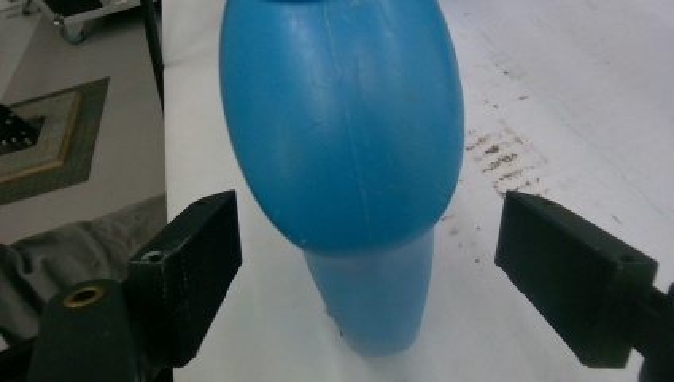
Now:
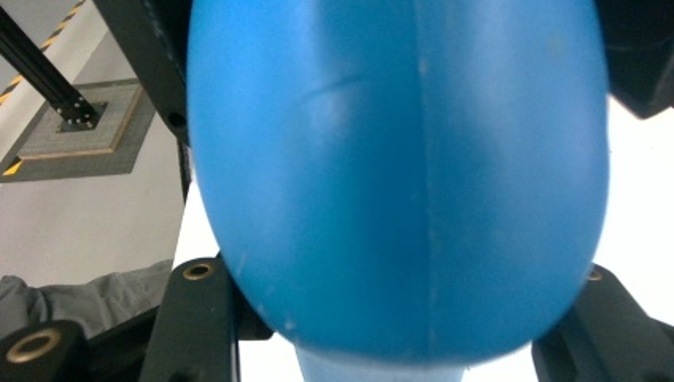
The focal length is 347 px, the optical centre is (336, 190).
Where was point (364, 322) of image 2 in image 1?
moved
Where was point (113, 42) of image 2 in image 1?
[36, 57]
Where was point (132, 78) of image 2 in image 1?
[67, 88]
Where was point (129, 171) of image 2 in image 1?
[85, 178]
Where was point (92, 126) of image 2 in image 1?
[32, 143]
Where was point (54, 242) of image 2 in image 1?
hidden
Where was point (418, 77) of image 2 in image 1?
moved
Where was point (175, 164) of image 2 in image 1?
[136, 161]
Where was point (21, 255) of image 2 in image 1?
out of view
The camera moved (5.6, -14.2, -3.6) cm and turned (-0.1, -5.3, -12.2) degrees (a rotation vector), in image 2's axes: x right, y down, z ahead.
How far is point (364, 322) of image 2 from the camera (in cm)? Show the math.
In image 1: it moved, so can't triangulate
Estimated depth ≈ 5.5 cm
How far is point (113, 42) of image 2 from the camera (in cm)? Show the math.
In image 1: (36, 57)
Lens distortion: small
Corrected for the turn = (36, 57) rotated by (0.1, 5.3, 12.2) degrees = (119, 12)
Parallax in y = 12 - 42 = -30 px
Pixels from centre = 12 - 190 = -178 px
Depth = (focal length · move down - pixels from centre · move ahead) / parallax = (347 · (-14.2) - (-178) · (-3.6)) / (-30) = (-4927.4 - 640.8) / (-30) = -5568.2 / (-30) = 185.6 cm
